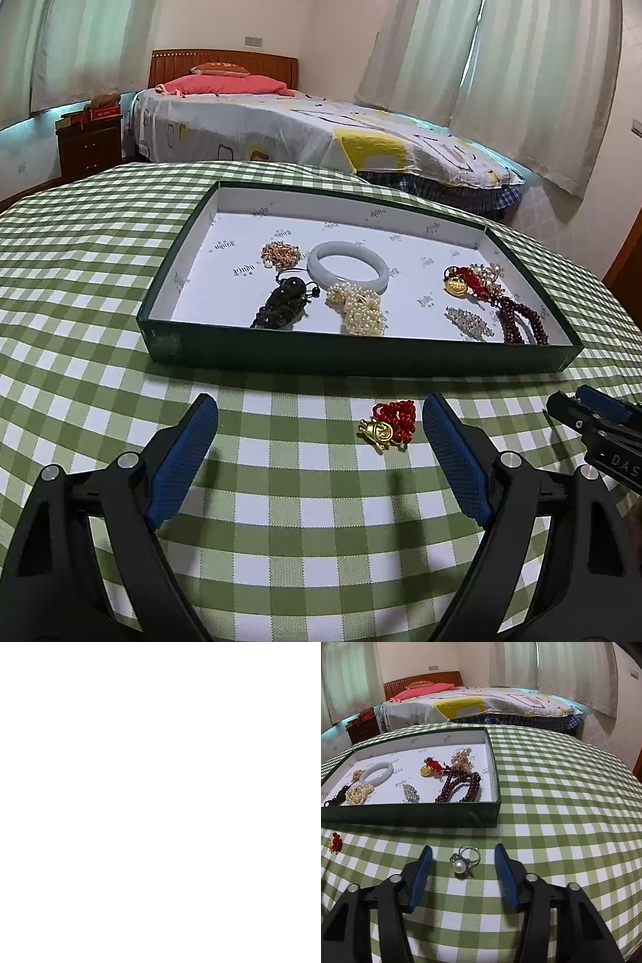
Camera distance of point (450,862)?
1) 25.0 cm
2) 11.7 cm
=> 2) 11.7 cm
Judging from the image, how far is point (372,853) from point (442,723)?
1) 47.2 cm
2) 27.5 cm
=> 1) 47.2 cm
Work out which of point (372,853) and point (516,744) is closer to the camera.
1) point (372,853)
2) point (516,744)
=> 1) point (372,853)
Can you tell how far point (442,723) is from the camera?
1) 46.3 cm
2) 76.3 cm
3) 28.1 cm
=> 1) 46.3 cm
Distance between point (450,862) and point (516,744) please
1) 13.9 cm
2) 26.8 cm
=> 2) 26.8 cm
